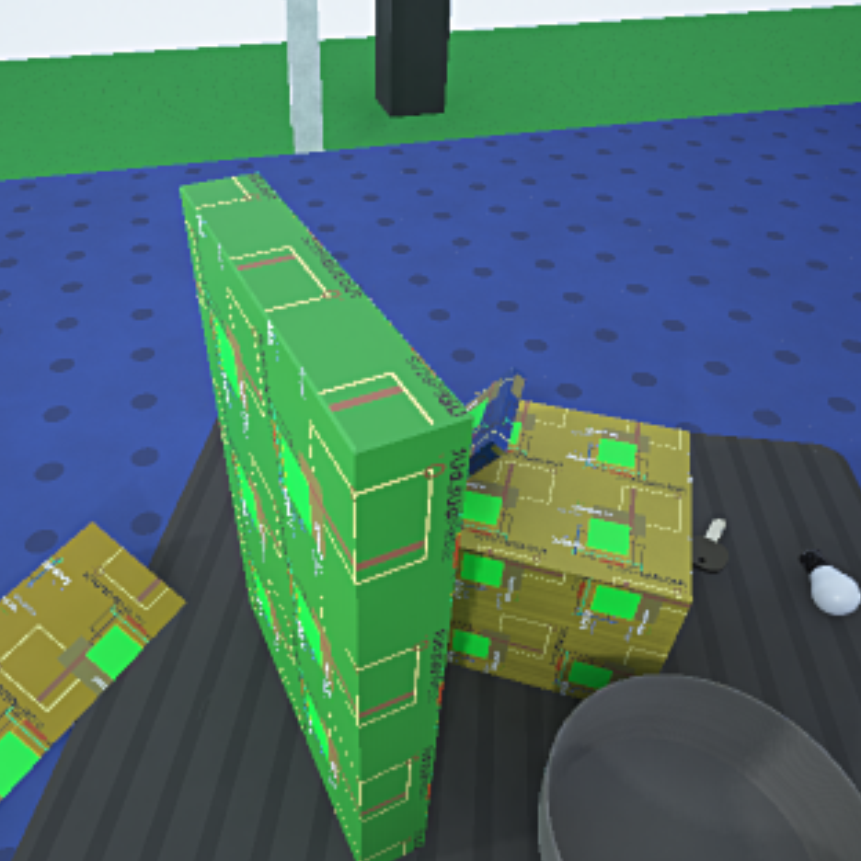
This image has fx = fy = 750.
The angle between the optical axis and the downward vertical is 49°.
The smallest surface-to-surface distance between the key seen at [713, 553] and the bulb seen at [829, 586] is 3.4cm.
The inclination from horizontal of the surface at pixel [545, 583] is 89°.
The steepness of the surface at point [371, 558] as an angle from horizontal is 90°.
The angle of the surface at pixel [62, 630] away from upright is 64°.
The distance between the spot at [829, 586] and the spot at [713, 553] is 5.6cm.
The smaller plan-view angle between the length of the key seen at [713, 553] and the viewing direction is 30°.
